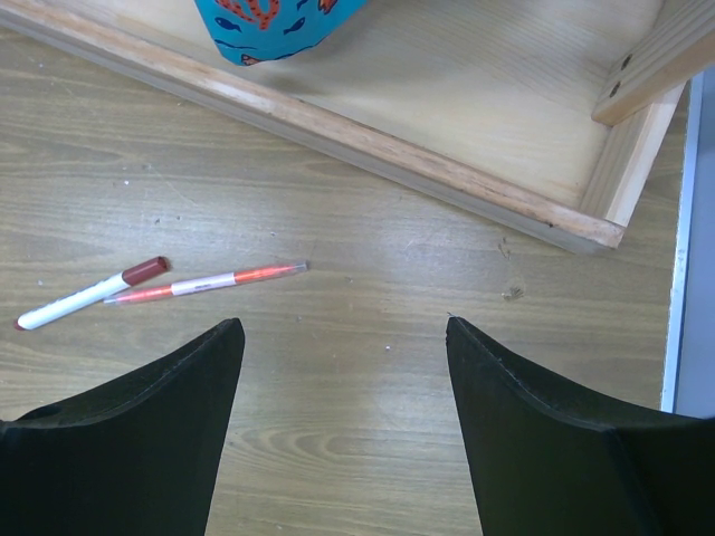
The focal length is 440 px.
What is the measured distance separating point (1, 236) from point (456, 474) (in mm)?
398

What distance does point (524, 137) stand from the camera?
1.069 ft

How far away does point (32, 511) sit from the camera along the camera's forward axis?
58mm

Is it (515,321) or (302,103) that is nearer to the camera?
(302,103)

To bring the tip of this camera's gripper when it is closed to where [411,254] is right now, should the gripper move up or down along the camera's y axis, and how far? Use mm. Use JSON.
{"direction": "up", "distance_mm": 32}

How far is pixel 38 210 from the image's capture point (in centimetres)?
33.8

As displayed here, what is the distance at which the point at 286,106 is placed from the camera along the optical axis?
282 mm

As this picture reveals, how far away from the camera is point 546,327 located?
0.33 meters

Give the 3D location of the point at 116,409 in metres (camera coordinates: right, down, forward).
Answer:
(-0.043, 0.024, 0.076)

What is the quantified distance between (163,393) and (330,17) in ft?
0.86

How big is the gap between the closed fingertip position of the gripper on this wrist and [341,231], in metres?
0.19

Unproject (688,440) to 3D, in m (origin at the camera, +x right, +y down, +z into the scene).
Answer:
(0.033, 0.017, 0.044)

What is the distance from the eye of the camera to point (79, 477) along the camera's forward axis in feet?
0.21

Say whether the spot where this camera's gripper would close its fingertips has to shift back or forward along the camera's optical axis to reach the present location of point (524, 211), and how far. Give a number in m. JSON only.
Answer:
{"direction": "forward", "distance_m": 0.130}

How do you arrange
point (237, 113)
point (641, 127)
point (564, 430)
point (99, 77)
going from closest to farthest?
1. point (564, 430)
2. point (641, 127)
3. point (237, 113)
4. point (99, 77)

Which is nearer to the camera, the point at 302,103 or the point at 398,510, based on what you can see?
the point at 302,103

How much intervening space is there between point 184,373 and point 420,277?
0.25 metres

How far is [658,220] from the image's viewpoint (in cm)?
32.9

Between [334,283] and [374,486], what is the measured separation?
0.519 feet

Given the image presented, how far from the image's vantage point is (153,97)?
337 millimetres

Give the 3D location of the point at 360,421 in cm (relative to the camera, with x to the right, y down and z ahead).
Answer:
(0.0, 11.5, 33.3)

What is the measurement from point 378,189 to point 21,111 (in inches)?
11.23

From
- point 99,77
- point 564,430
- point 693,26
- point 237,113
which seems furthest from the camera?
point 99,77

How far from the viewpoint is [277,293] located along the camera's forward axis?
33.4 centimetres

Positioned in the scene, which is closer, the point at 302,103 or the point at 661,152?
the point at 302,103

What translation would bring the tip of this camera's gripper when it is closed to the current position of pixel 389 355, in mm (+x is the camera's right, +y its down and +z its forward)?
(28, 45, 184)

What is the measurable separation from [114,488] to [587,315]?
33.4 cm
